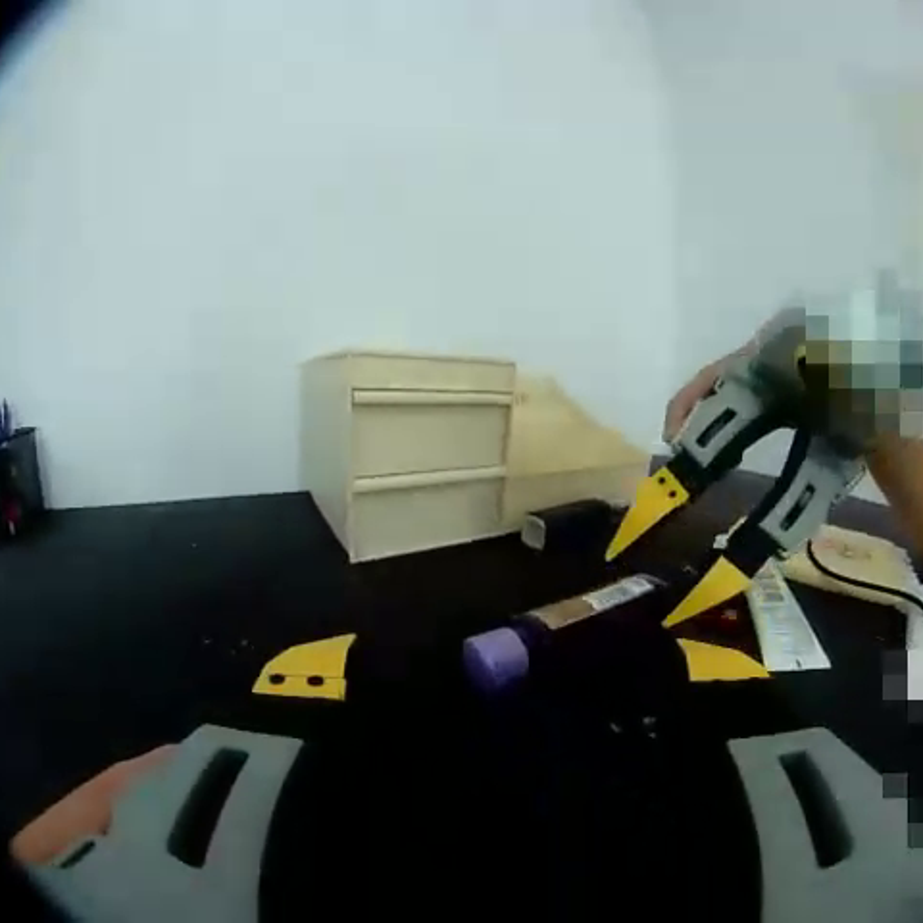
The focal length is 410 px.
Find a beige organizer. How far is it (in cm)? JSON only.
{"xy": [427, 452], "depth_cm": 29.1}
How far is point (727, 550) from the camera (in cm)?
17.1
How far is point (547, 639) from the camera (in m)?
0.156
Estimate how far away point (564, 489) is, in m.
0.378
